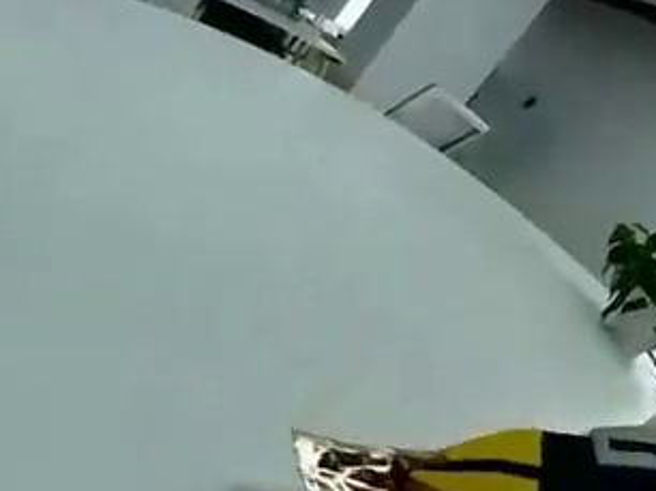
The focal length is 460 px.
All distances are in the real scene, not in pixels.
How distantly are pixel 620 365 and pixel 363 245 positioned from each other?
68.9 cm

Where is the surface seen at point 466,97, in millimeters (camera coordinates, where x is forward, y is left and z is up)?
(2932, -948, 1054)

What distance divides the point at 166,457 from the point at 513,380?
0.971 feet

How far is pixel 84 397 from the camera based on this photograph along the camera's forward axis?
0.129 metres

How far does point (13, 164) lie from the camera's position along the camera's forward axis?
0.201 m

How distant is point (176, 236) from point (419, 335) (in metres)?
0.170

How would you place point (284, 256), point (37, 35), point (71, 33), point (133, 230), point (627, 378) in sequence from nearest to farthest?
point (133, 230) < point (284, 256) < point (37, 35) < point (71, 33) < point (627, 378)

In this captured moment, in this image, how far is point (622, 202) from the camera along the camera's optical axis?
2.370 m

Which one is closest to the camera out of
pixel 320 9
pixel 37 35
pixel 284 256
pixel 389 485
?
pixel 389 485

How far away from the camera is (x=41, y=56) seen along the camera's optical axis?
331mm

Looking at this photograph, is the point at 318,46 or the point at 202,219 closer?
the point at 202,219

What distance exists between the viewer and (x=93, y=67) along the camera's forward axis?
36.4cm

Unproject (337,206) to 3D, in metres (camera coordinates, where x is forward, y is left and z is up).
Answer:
(0.395, -0.008, 0.034)

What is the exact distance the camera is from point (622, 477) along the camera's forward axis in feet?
0.405

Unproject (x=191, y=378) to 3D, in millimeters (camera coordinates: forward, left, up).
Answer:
(163, 53, -50)

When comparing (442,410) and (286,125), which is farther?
(286,125)

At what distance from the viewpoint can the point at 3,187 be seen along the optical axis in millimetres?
182

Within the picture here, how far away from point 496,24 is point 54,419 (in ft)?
10.409

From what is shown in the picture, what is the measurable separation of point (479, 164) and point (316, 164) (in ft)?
10.660

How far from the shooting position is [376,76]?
2719 millimetres

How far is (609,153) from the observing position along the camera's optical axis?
2.528 meters

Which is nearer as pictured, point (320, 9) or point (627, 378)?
point (627, 378)

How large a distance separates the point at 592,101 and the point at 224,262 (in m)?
3.328
